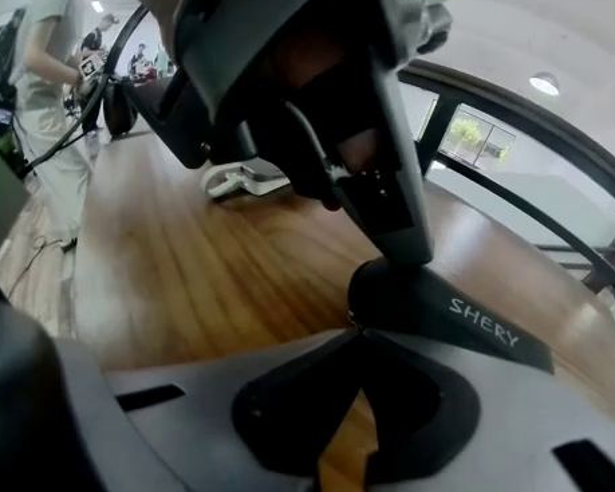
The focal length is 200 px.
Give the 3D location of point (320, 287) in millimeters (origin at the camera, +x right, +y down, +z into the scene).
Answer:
(10, 33, 159)

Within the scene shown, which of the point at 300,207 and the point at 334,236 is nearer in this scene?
the point at 334,236

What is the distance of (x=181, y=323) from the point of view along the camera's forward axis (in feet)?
0.403

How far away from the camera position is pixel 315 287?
0.520 feet

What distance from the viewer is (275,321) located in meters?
0.134

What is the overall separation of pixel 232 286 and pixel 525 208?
0.650 meters

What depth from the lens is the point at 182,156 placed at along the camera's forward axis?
0.112 metres

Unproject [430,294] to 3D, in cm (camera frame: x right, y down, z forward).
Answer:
(6.4, 2.7, 9.2)

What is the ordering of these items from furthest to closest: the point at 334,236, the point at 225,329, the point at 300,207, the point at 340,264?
the point at 300,207
the point at 334,236
the point at 340,264
the point at 225,329

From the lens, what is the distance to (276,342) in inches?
4.85

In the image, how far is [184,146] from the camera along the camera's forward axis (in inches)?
4.19

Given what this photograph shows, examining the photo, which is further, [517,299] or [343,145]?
[517,299]

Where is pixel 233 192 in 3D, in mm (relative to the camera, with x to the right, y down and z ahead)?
(-90, -63, 242)

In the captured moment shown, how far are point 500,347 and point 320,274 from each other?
134mm

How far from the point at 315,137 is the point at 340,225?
0.491 feet

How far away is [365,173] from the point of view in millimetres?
79

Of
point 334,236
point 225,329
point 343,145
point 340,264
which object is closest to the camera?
point 343,145

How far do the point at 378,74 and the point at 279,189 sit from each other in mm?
219

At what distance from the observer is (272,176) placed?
22.0 centimetres

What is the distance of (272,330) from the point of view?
12.9cm

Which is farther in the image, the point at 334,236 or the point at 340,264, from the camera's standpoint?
the point at 334,236

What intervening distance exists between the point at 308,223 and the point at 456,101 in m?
0.530
